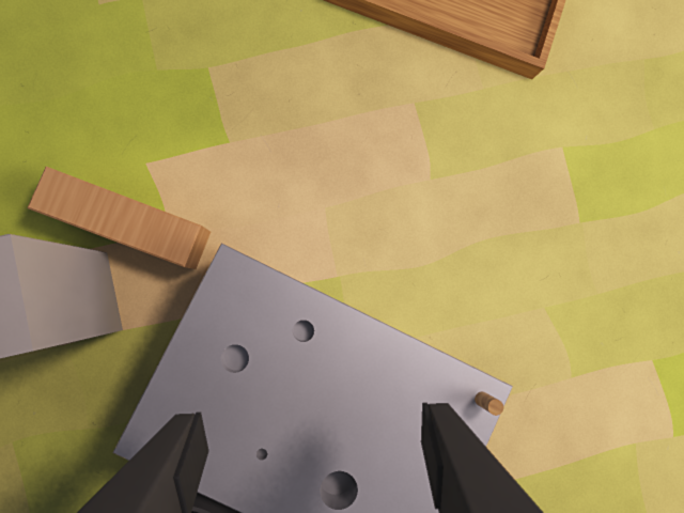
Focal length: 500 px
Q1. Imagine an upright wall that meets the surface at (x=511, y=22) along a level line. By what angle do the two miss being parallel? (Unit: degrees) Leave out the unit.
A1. 90

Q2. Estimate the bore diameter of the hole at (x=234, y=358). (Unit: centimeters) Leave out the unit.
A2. 1.1

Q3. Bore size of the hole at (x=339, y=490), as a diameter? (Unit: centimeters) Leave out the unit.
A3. 1.5

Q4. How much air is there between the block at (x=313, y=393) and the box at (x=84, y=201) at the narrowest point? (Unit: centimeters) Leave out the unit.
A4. 1.4

